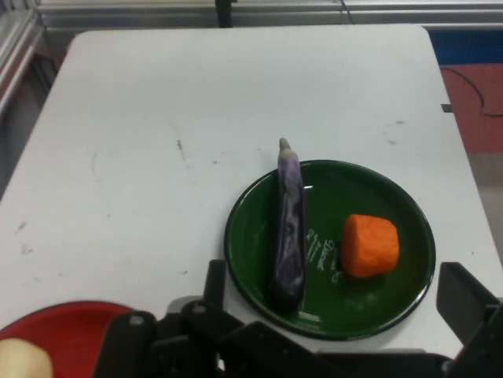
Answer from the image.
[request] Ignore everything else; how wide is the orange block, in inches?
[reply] Approximately 2.3 inches
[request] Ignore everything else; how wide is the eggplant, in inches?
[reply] Approximately 1.2 inches
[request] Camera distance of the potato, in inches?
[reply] Approximately 16.3 inches
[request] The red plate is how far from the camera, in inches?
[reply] Approximately 18.4 inches
